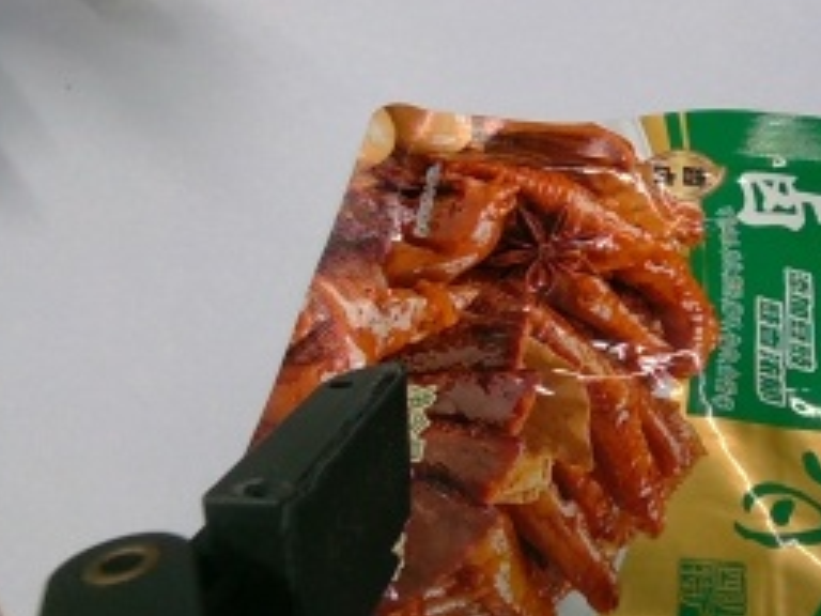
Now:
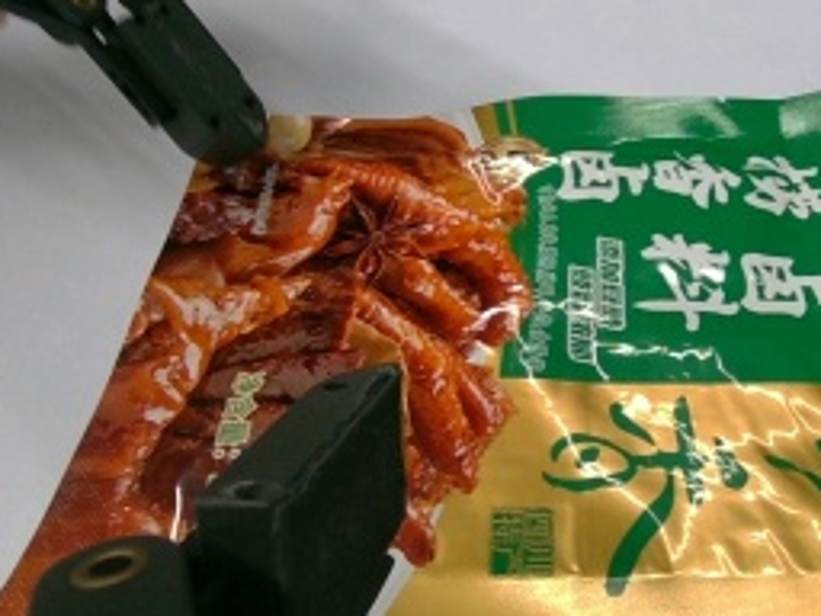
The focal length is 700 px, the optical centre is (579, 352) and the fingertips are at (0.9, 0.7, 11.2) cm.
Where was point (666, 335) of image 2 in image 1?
out of view
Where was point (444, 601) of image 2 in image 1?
out of view
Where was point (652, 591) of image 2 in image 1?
out of view
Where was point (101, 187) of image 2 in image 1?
[259, 185]
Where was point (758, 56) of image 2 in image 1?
out of view
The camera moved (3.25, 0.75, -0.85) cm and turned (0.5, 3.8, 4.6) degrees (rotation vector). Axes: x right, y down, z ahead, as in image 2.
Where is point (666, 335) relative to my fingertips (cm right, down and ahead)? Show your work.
Match in image 1: out of view, so can't triangulate
Depth ≈ 17.1 cm
Right of the camera = (x - centre x) * depth / focal length = (666 - 579) * 17.1 / 700 = 2.1 cm
Down from the camera = (y - centre y) * depth / focal length = (335 - 352) * 17.1 / 700 = -0.4 cm
From the fingertips = (right, down, depth) - fingertips = (2.1, -0.4, 17.1) - (0.9, 0.7, 11.2) = (1.2, -1.1, 5.9) cm
Between the fingers? no
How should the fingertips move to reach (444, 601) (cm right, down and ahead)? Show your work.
Match in image 1: out of view, so can't triangulate
Depth ≈ 13.9 cm
Right of the camera = (x - centre x) * depth / focal length = (444 - 579) * 13.9 / 700 = -2.7 cm
Down from the camera = (y - centre y) * depth / focal length = (601 - 352) * 13.9 / 700 = 4.9 cm
From the fingertips = (right, down, depth) - fingertips = (-2.7, 4.9, 13.9) - (0.9, 0.7, 11.2) = (-3.6, 4.2, 2.7) cm
Between the fingers? no
